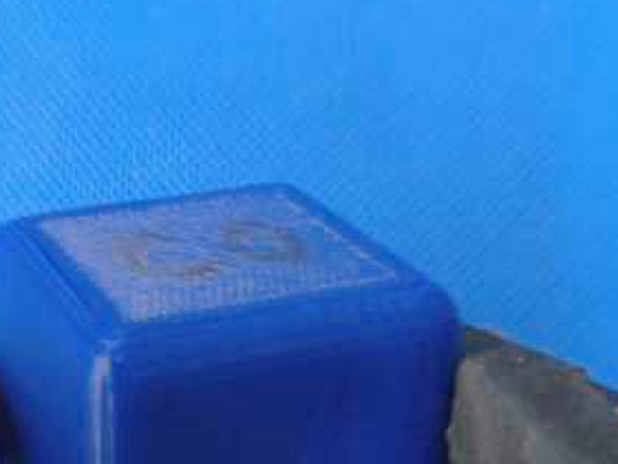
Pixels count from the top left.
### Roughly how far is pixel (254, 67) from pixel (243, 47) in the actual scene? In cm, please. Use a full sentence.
The segment joining pixel (254, 67) and pixel (243, 47) has a length of 0.4 cm.

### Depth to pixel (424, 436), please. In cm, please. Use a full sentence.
Seen from the camera, pixel (424, 436) lies at a depth of 12.9 cm.

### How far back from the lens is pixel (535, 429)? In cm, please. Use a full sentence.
The camera sees pixel (535, 429) at a depth of 11.8 cm.

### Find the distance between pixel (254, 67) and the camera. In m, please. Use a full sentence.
Pixel (254, 67) lies at roughly 0.217 m from the camera.

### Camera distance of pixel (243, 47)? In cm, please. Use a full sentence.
Pixel (243, 47) appears at a camera distance of 21.8 cm.

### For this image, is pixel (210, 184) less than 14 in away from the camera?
Yes

